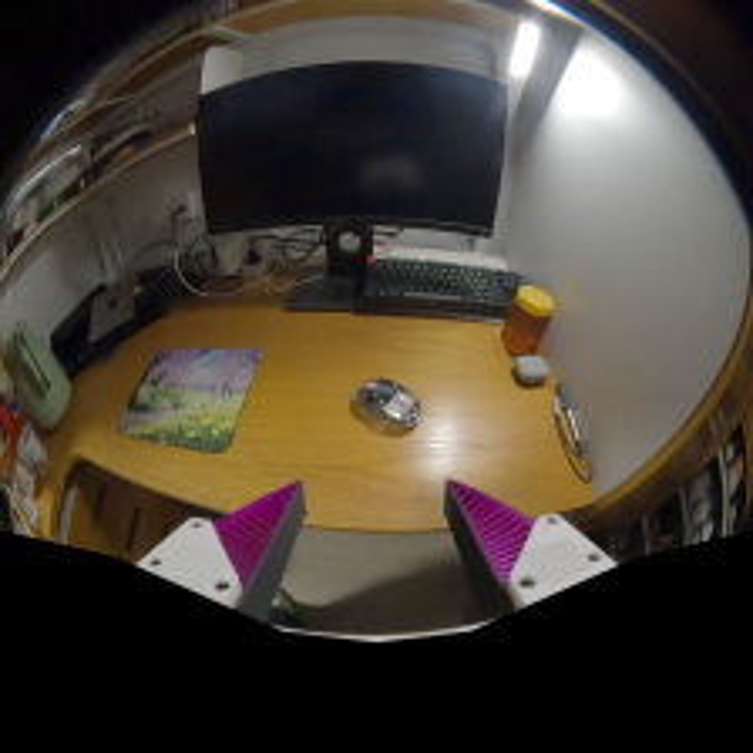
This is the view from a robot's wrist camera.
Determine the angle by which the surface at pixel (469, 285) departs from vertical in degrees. 75°.
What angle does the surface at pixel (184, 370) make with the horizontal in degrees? 1°.
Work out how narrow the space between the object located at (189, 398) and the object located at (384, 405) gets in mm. 173 millimetres.
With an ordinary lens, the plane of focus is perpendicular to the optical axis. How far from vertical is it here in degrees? 48°.
